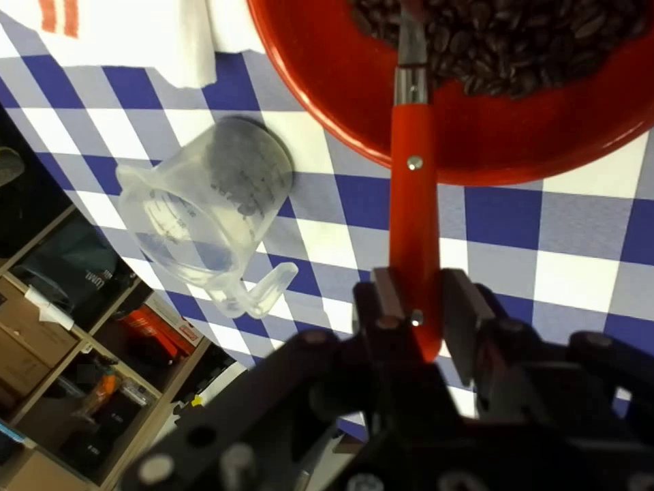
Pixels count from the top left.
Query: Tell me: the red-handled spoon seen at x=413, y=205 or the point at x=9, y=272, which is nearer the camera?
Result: red-handled spoon seen at x=413, y=205
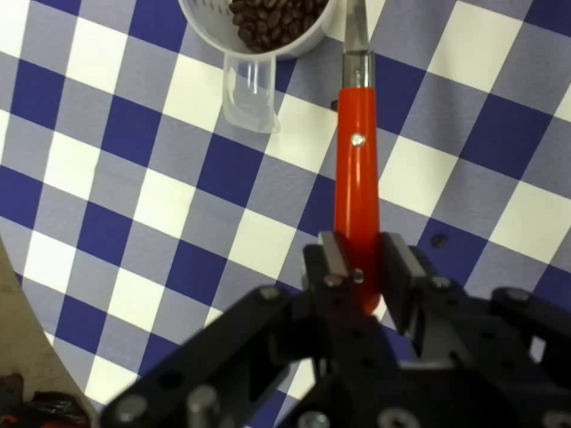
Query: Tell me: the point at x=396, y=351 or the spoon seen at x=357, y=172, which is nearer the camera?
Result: point at x=396, y=351
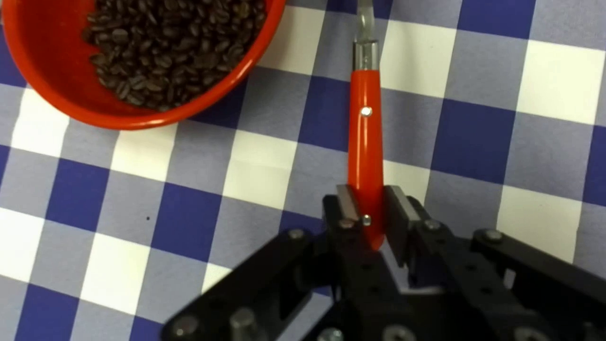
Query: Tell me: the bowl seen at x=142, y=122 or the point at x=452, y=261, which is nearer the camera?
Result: point at x=452, y=261
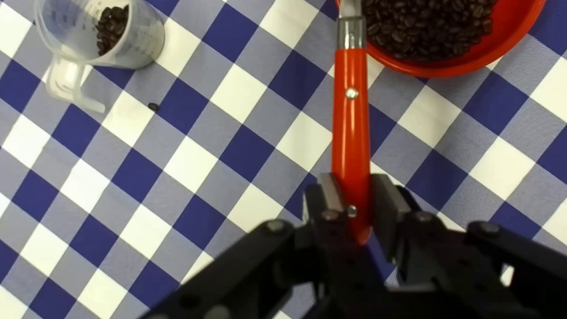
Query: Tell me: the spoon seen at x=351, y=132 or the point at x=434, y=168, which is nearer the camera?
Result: spoon seen at x=351, y=132
